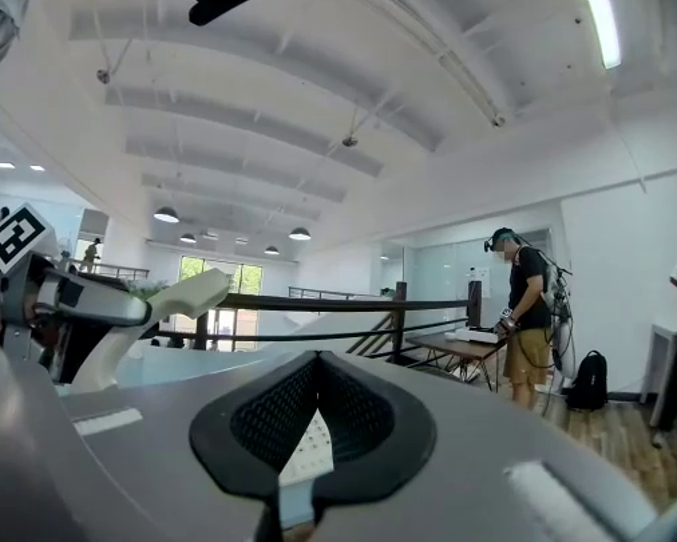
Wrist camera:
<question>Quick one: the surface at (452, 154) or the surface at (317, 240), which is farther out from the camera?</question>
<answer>The surface at (317, 240)</answer>
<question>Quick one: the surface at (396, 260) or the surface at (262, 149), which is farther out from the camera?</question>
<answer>The surface at (396, 260)</answer>
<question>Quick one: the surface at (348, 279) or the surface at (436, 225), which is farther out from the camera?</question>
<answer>The surface at (348, 279)</answer>
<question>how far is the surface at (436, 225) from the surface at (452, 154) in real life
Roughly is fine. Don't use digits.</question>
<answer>One hundred twenty-two centimetres</answer>
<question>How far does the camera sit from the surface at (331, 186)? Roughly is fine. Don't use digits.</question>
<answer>Four hundred ninety-six centimetres</answer>
